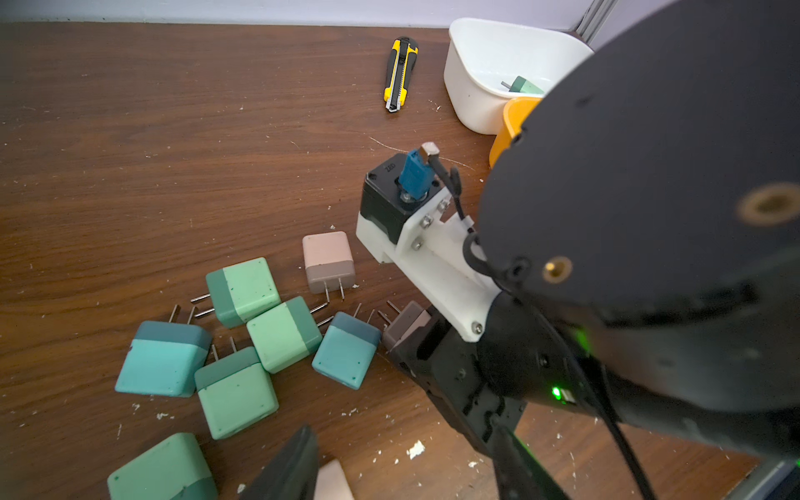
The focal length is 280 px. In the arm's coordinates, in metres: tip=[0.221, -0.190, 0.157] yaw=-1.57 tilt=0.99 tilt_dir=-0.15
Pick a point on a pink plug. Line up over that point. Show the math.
Pink plug: pixel (333, 480)
Spot straight below the gripper: (360, 436)
Error right in the picture ~ -0.018 m
Error up in the picture ~ -0.023 m
Picture right, in the arm's axes = (cos(yaw), sin(yaw)) = (cos(-1.57), sin(-1.57)) = (0.001, -1.000)
Picture up, in the arm's axes = (-sin(yaw), cos(yaw)) = (1.000, 0.001)
Move = error right * picture right + error up * picture up = -0.018 * (0.001, -1.000) + (-0.023) * (1.000, 0.001) = (-0.023, 0.018) m
Target = tip + move = (0.221, -0.190) + (-0.023, 0.018) = (0.198, -0.172) m
Length of the move = sqrt((-0.023)**2 + 0.018**2) = 0.029 m
Lined up to begin with (within 0.02 m)? 0.029 >= 0.02, so no
